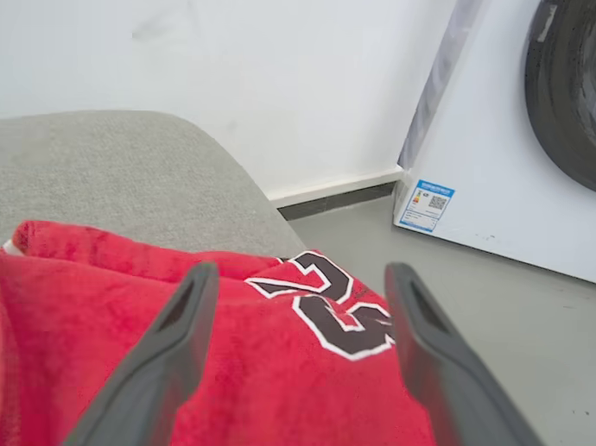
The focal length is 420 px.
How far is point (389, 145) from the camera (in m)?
0.82
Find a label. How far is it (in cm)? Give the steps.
Location: (430, 197)
Edges: (416, 227), (437, 184)
Size in pixels = √((437 − 416)² + (227 − 184)²) = 48 px
Physical size ≈ 9.8 cm
Distance = focal length × physical size / size in pixels = 420 × 9.8 / 48 = 85.8 cm
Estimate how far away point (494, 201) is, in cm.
78.0
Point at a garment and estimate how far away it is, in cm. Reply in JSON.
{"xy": [4, 383], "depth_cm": 11.6}
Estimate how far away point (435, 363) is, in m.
0.08
